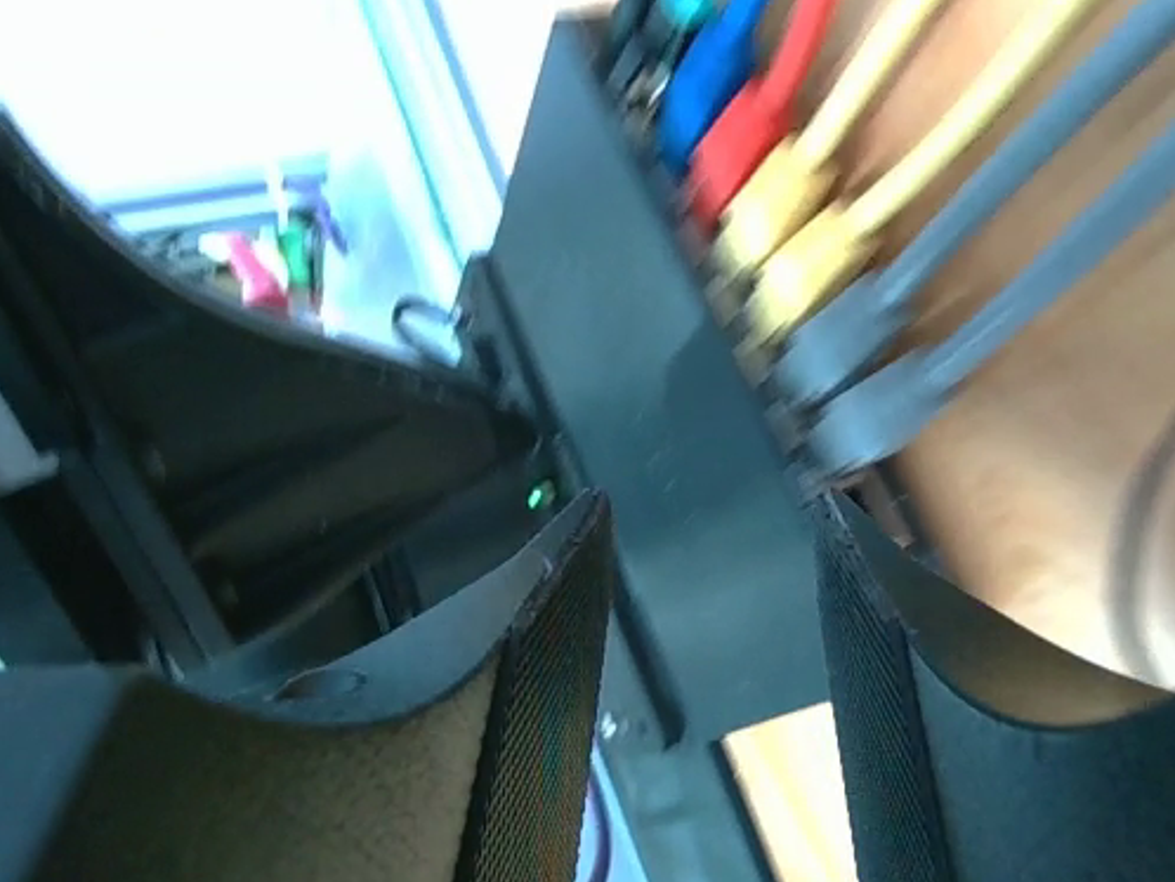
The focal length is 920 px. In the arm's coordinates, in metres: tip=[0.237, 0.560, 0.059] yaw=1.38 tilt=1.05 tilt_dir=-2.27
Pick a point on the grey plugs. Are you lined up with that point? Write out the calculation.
Grey plugs: pixel (862, 395)
Going straight down, the gripper lands at: (854, 452)
Offset right in the image ~ 0.000 m
Offset up in the image ~ 0.012 m
Image right, in the arm's axes = (cos(yaw), sin(yaw)) = (cos(1.38), sin(1.38)) = (0.190, 0.982)
Image up, in the arm's axes = (-sin(yaw), cos(yaw)) = (-0.982, 0.190)
Move = offset right * image right + offset up * image up = 0.000 * (0.190, 0.982) + 0.012 * (-0.982, 0.190) = (-0.012, 0.002) m
Target = tip + move = (0.237, 0.560) + (-0.012, 0.002) = (0.225, 0.562) m
Distance to move = sqrt((-0.012)**2 + 0.002**2) = 0.012 m
Lined up (within 0.02 m)? 0.012 < 0.02, so yes
